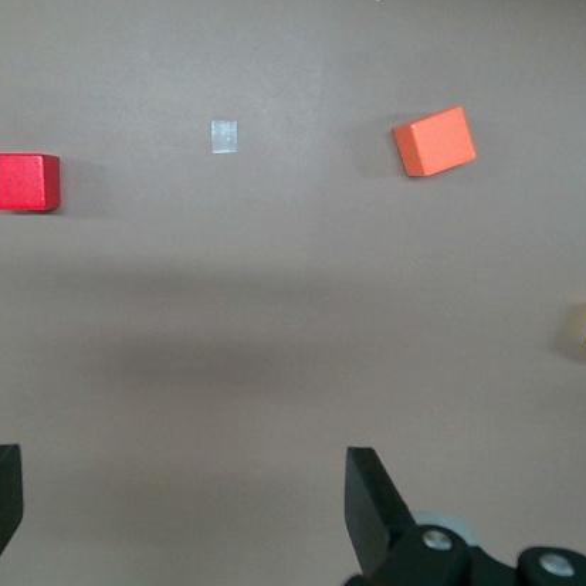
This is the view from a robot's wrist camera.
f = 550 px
[request] Do you know how wide the orange-red cube is? I need it in mm. No need to be exact. Answer in JSON.
[reply] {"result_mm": 64}
